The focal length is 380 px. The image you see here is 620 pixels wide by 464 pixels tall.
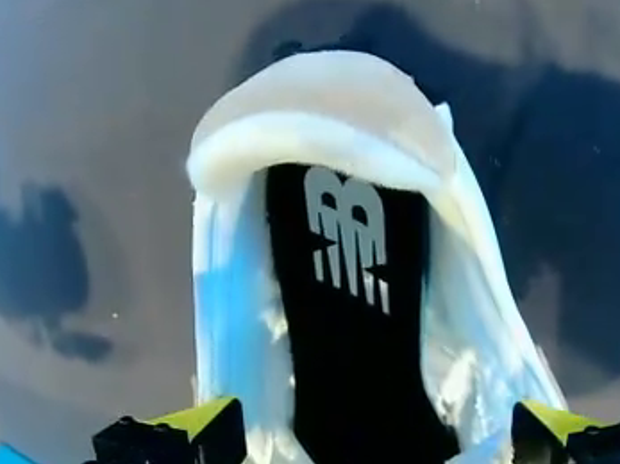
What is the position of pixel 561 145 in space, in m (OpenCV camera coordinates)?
(0.119, -0.045, 0.150)

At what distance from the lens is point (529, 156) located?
0.155 meters

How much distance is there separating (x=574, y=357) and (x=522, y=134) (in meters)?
0.130

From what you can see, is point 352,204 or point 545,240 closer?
point 352,204

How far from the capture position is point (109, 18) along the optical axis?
7.53 inches

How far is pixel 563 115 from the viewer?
14.7cm

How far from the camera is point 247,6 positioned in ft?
0.565

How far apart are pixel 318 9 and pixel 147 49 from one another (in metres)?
0.102

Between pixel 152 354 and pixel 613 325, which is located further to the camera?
pixel 152 354

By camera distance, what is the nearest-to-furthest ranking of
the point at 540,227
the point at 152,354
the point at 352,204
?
the point at 352,204
the point at 540,227
the point at 152,354

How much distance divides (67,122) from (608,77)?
323 millimetres

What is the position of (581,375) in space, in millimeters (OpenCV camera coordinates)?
(157, 84, 168)

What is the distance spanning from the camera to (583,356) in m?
0.165

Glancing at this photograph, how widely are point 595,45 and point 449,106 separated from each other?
0.295ft

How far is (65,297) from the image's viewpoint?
0.242m

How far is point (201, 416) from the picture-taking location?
0.090 meters

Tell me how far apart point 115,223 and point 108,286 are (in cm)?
4.4

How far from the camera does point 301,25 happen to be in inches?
6.63

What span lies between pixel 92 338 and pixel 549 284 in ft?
0.997

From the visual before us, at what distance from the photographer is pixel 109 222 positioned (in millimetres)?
217

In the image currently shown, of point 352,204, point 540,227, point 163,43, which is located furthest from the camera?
point 163,43

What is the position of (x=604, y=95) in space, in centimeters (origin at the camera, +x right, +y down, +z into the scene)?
(14.3, -7.4, 13.8)

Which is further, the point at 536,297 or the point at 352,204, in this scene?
the point at 536,297
